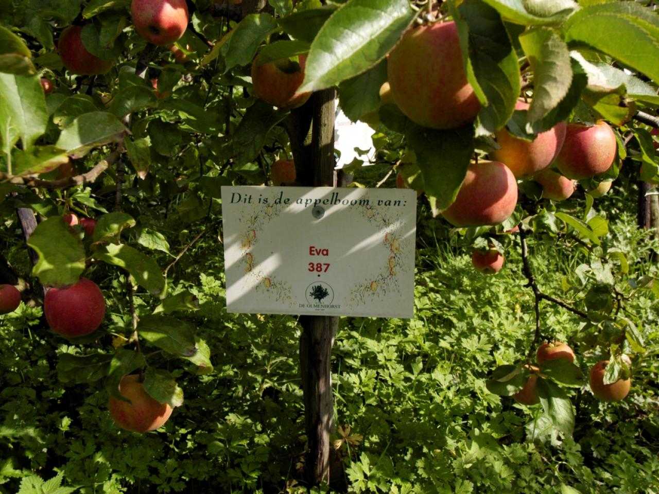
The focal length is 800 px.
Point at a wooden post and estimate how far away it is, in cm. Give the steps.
Position in the image: (317, 326)
Edges: (314, 484), (321, 92)
Size in the image = √((321 - 314)² + (484 - 92)²) = 392 px
Physical size ≈ 63.5 cm
Distance = focal length × physical size / size in the image = 800 × 63.5 / 392 = 129.6 cm
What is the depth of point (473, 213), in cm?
79.7
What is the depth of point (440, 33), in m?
0.67
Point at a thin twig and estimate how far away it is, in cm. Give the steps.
Position in the image: (184, 251)
Edges: (162, 274), (205, 228)
Size in the image = √((205 - 162)² + (274 - 228)²) = 63 px
Physical size ≈ 9.1 cm
Distance = focal length × physical size / size in the image = 800 × 9.1 / 63 = 115.6 cm
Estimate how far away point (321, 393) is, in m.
1.34
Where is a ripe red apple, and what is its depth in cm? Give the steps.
Position in the image: (432, 77)
Edges: (416, 28), (449, 127)
Size in the image = √((449 - 416)² + (127 - 28)²) = 104 px
Physical size ≈ 8.9 cm
Distance = focal length × physical size / size in the image = 800 × 8.9 / 104 = 68.5 cm
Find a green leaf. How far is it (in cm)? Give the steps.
Position in the image: (547, 69)
Edges: (545, 28), (548, 112)
Size in the image = √((548 - 545)² + (112 - 28)²) = 84 px
Physical size ≈ 6.9 cm
Distance = focal length × physical size / size in the image = 800 × 6.9 / 84 = 65.7 cm
